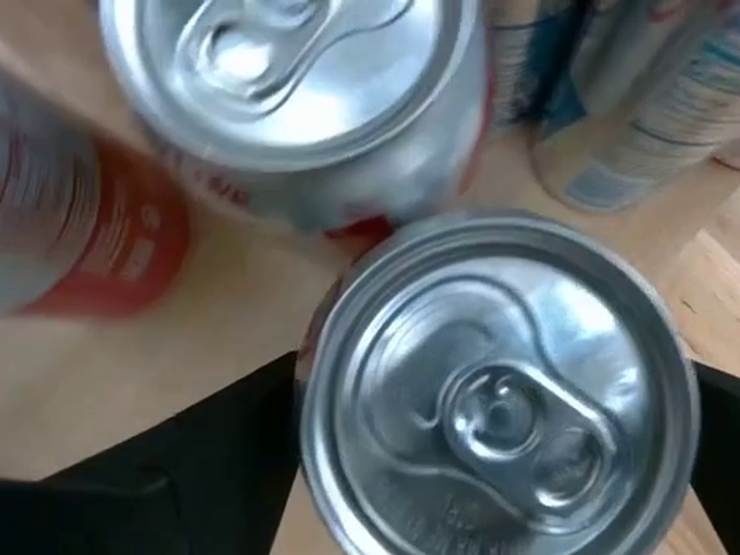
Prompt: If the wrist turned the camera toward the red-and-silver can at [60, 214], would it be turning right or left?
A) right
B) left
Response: B

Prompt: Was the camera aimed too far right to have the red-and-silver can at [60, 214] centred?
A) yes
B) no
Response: A

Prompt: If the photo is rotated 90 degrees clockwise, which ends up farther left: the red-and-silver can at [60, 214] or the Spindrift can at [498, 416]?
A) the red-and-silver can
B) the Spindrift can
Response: B

